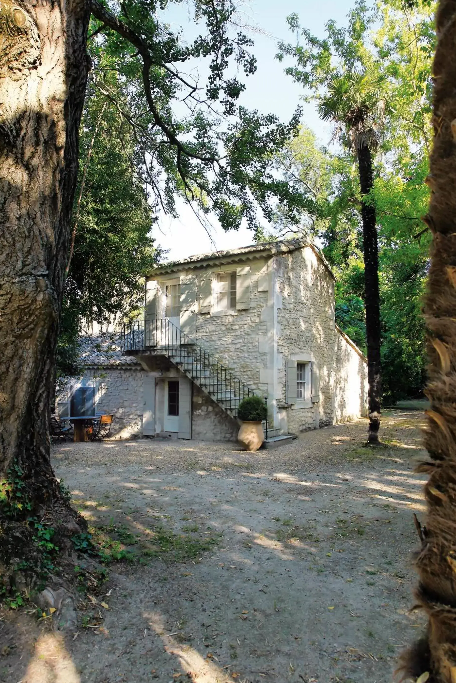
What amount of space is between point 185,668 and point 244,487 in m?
4.62

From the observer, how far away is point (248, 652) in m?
2.82

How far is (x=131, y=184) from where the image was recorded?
1014 centimetres

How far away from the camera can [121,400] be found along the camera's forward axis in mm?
14672

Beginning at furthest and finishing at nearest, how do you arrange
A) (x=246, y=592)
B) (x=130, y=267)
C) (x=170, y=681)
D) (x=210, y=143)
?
(x=130, y=267)
(x=210, y=143)
(x=246, y=592)
(x=170, y=681)

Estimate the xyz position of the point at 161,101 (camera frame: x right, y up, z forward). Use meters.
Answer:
(-1.30, 4.67, 8.41)

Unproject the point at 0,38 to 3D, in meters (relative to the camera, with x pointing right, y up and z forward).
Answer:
(-1.56, 2.09, 2.98)

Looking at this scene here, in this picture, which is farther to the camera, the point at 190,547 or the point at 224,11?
the point at 224,11

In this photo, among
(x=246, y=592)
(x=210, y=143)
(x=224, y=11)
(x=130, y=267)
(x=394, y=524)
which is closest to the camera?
(x=246, y=592)

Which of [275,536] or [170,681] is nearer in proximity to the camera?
[170,681]

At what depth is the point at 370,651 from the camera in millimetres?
2849

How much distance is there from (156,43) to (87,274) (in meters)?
5.36

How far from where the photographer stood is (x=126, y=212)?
1013 cm

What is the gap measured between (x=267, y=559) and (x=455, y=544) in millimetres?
3419

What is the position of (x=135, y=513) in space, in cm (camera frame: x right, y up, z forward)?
(-117, -219, 549)

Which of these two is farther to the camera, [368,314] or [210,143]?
[368,314]

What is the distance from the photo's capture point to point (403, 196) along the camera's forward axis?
950 cm

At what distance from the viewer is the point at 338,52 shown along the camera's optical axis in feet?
42.0

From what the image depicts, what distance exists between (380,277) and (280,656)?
21618 mm

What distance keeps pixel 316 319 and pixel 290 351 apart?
2229 millimetres

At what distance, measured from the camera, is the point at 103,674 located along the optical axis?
8.32 feet

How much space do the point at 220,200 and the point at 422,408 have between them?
7.52 m

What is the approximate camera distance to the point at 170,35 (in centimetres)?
647
